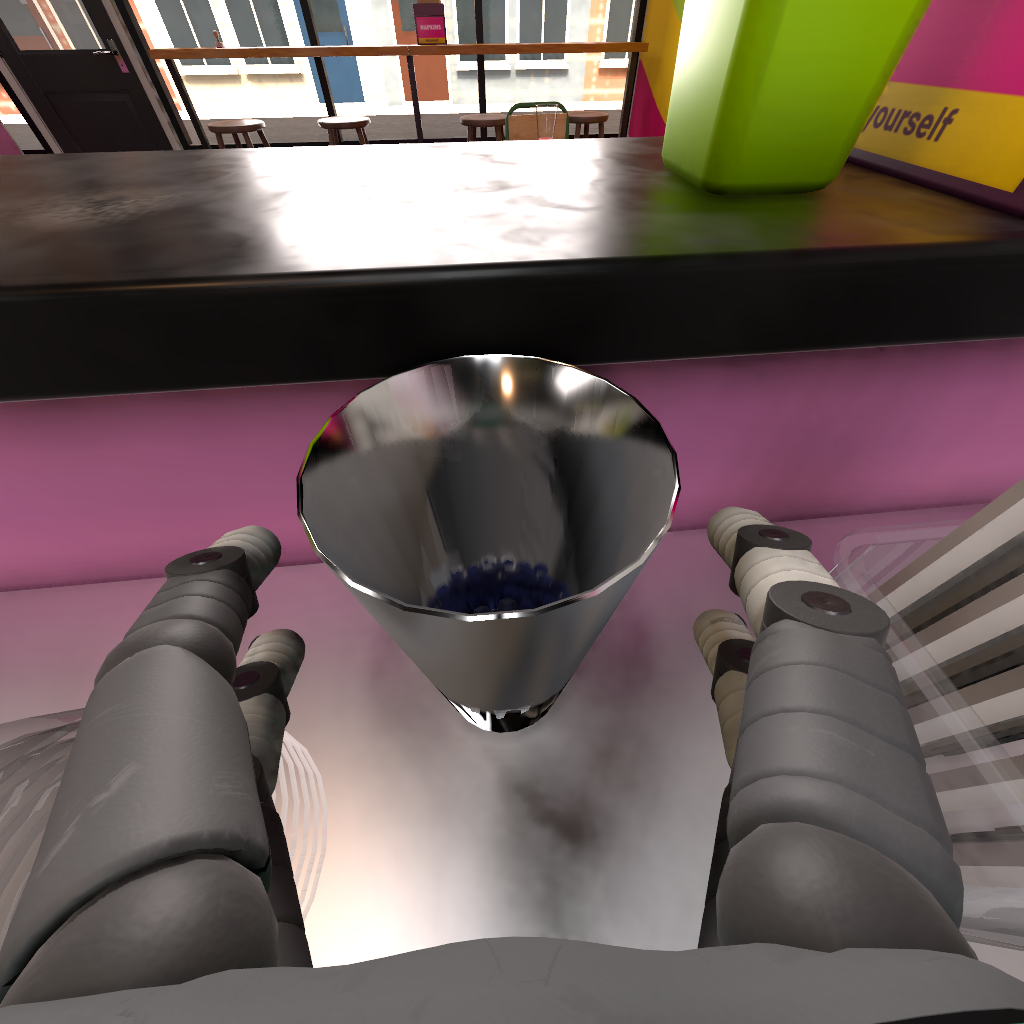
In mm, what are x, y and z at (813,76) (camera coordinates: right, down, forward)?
(110, -158, 149)

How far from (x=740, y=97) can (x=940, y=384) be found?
0.184 metres

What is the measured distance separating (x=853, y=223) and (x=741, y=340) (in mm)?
60

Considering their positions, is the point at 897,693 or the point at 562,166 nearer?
the point at 897,693

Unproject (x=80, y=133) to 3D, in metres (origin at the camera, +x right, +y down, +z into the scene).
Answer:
(-3.166, -2.777, 3.006)

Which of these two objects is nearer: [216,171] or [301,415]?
[301,415]

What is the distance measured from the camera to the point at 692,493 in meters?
0.272

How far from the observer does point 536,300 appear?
0.138 meters

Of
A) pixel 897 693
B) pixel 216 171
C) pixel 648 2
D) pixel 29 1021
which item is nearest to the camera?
pixel 29 1021

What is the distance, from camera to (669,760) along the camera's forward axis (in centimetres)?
20.6

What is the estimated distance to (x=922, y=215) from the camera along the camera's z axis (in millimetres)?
161

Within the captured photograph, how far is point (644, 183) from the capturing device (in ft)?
0.649

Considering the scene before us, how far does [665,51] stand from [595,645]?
3975mm

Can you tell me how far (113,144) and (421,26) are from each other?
8.097 ft

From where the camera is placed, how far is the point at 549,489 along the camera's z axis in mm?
177

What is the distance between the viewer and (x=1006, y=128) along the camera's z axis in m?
0.156

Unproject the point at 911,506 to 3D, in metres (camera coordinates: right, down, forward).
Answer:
(0.303, -0.004, 0.311)

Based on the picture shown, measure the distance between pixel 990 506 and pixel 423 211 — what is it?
0.223 m

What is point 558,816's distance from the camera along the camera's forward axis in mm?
192

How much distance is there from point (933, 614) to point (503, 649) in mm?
181

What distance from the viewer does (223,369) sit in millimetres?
145

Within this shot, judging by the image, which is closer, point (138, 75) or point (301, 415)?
point (301, 415)

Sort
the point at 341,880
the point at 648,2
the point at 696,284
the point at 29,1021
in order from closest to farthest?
the point at 29,1021 < the point at 696,284 < the point at 341,880 < the point at 648,2
